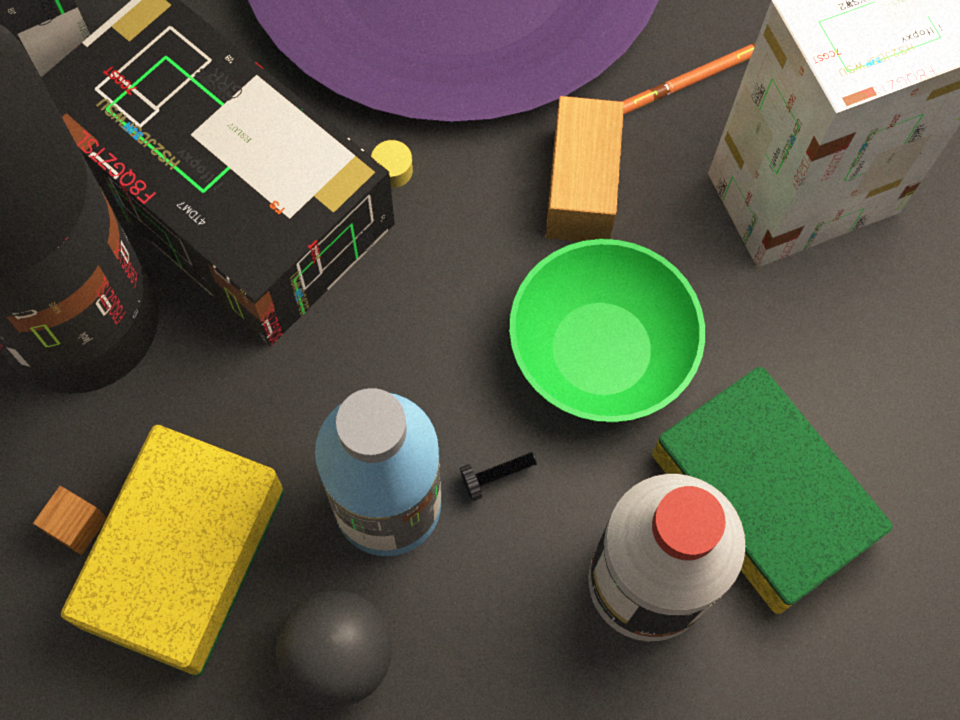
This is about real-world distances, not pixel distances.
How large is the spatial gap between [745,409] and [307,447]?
0.767ft

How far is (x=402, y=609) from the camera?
70.1 centimetres

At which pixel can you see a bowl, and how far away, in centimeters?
(607, 330), 75.2 centimeters

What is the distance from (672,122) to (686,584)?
0.315 m

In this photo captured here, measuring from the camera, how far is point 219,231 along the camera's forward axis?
70.1cm

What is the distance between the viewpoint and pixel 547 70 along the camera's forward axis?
796 mm

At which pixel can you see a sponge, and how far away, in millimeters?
(775, 486), 694 millimeters

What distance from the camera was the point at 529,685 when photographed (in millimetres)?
689

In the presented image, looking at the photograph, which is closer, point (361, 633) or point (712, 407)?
point (361, 633)

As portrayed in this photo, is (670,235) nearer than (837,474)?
No

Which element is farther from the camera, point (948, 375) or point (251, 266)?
point (948, 375)

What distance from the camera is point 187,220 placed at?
70.3cm

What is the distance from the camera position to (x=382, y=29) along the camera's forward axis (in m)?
0.817

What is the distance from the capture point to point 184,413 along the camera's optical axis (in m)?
0.736

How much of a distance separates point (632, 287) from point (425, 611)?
8.29 inches

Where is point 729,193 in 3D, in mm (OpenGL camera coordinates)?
(142, 95, -769)

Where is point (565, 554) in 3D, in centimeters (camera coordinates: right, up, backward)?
(4.5, -10.2, -71.3)

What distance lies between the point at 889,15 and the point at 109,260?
386 millimetres

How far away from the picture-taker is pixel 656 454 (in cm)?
72.2
